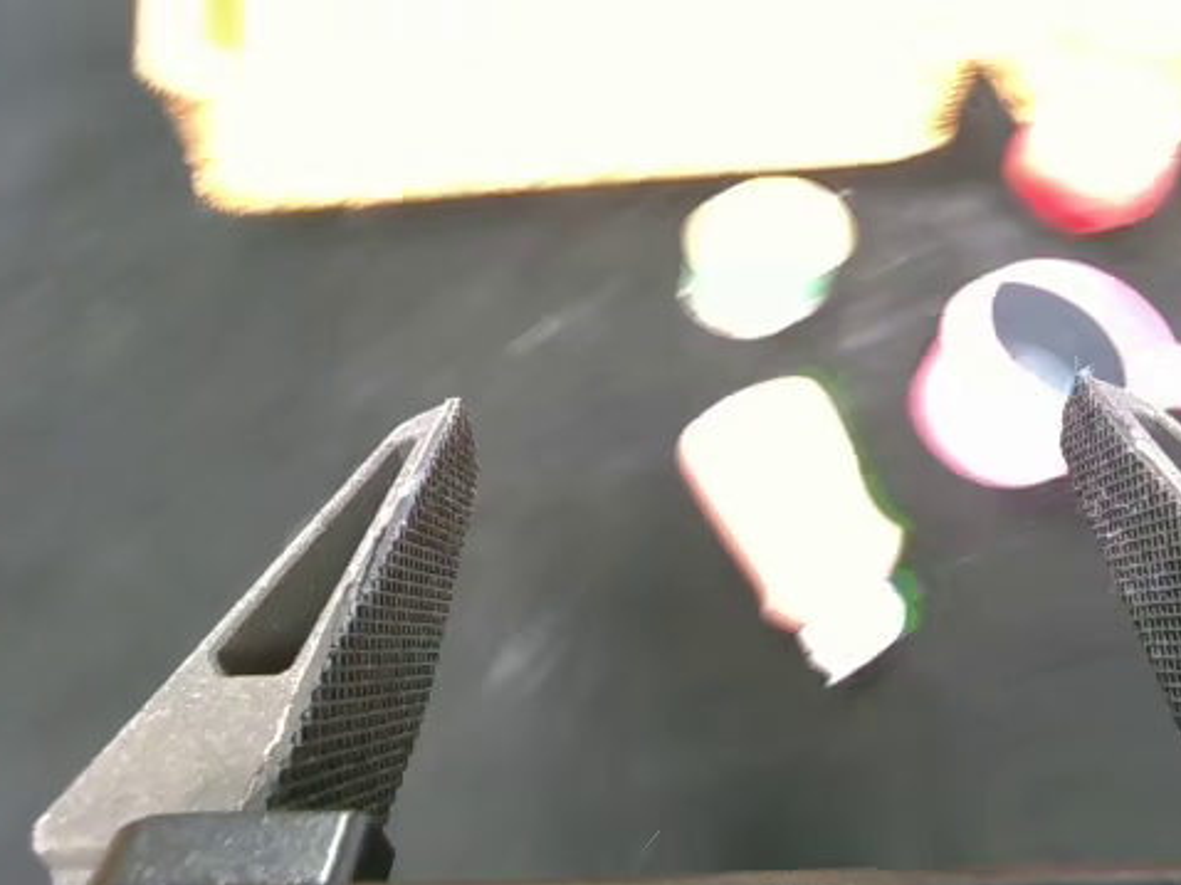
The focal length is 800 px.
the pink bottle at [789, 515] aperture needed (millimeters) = 60
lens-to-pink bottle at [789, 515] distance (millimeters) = 305
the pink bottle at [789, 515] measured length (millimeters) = 114
